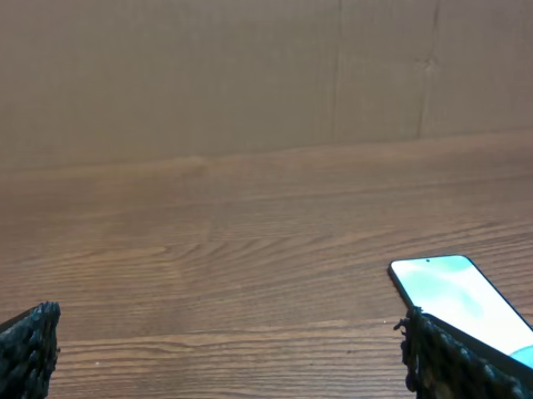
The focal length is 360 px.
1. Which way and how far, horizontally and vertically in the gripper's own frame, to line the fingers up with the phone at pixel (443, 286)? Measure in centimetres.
right by 17.8 and down by 12.9
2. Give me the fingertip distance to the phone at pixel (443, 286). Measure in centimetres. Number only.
28.0
